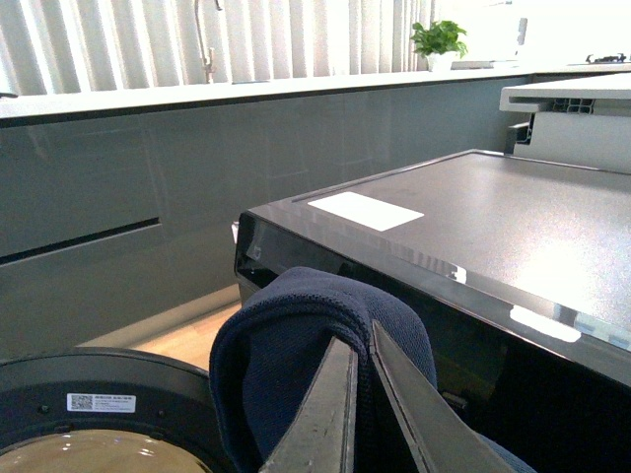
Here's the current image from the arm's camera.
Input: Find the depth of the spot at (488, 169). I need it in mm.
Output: Roughly 660 mm from the viewpoint.
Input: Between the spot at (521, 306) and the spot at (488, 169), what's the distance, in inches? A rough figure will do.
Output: Best guess: 17 in.
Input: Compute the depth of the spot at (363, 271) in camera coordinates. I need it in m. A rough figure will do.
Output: The spot at (363, 271) sits about 0.35 m away.
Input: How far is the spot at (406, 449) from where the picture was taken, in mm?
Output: Maybe 68 mm.
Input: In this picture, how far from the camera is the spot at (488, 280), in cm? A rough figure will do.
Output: Roughly 32 cm.
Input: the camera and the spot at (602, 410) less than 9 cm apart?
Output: no
